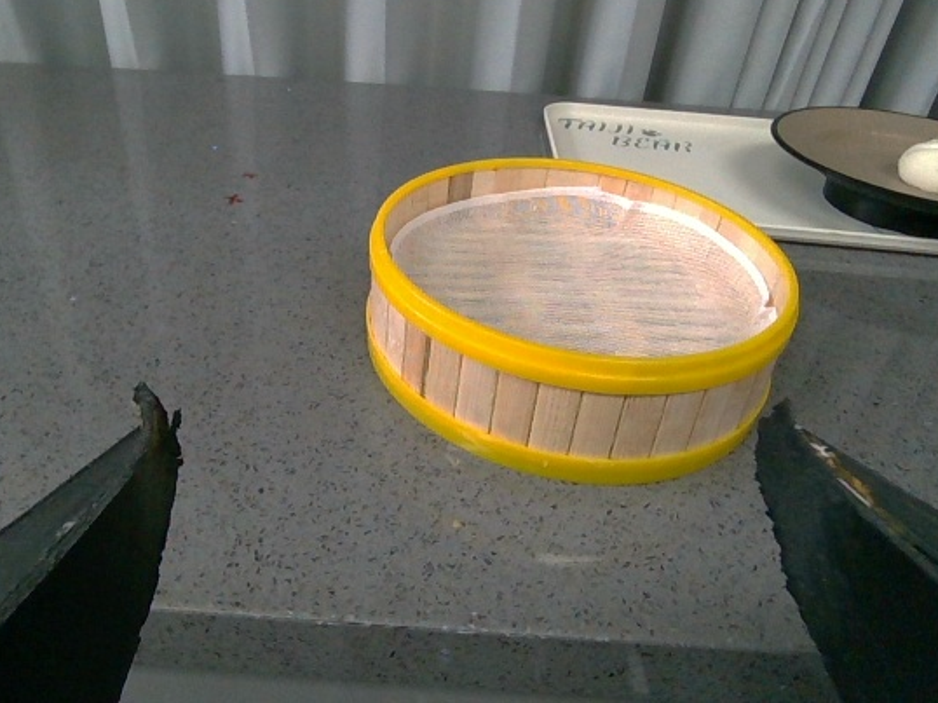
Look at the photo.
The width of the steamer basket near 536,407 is 0.182 meters.
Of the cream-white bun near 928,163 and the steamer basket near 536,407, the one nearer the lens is the steamer basket.
